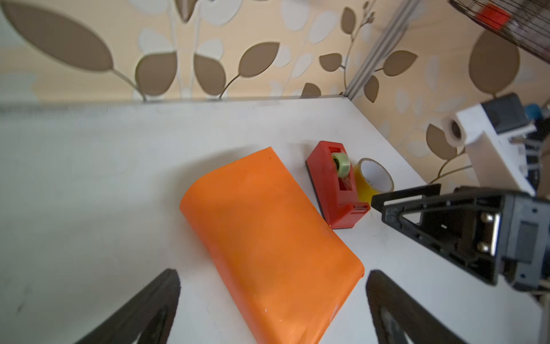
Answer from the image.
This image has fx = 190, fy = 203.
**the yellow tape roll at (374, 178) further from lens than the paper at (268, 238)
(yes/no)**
Yes.

